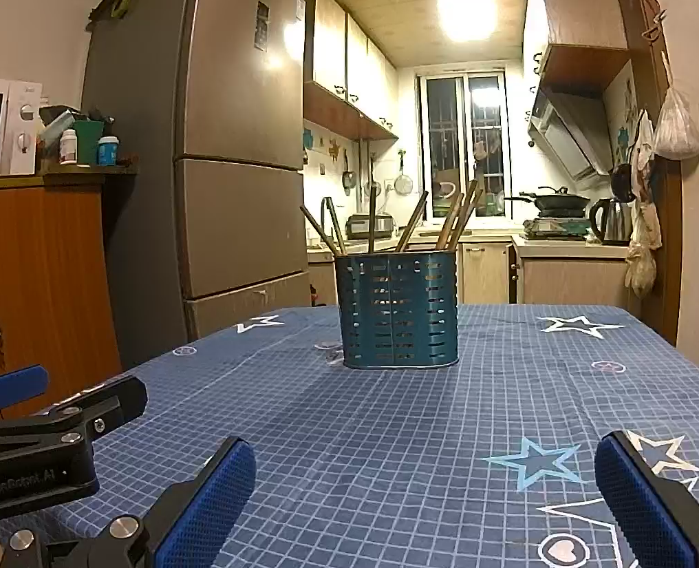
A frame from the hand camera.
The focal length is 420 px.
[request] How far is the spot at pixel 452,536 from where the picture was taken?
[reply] The depth is 20.1 cm.
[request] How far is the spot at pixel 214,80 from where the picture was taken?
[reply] The depth is 100.9 cm.
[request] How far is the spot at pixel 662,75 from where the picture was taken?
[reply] The depth is 104.3 cm.
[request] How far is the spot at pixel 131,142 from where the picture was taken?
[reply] The depth is 104.8 cm.
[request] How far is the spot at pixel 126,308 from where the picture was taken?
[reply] The depth is 111.4 cm.
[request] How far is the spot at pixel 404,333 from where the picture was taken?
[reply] The depth is 50.1 cm.
